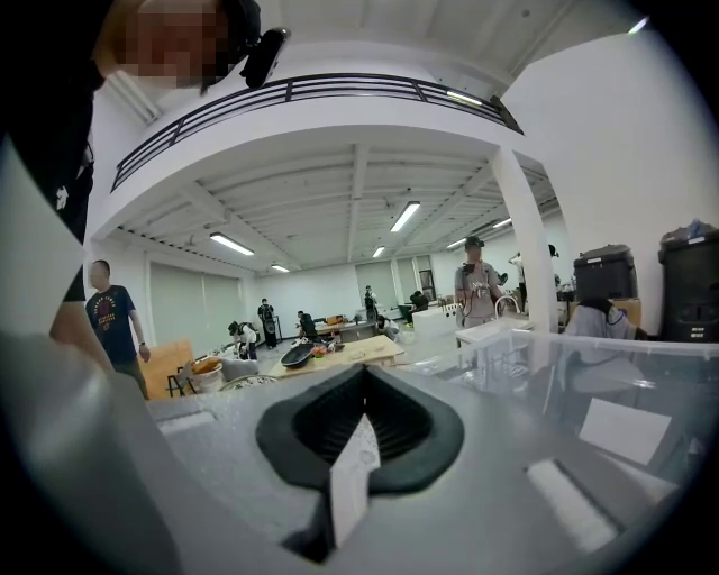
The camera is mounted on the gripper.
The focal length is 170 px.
closer: point [370, 244] or point [335, 213] = point [335, 213]
viewer distance to point [337, 200] (m) = 2.47
point [335, 213] ↔ point [331, 293] distance (m) = 2.85
camera range to point [331, 293] (m) = 5.24
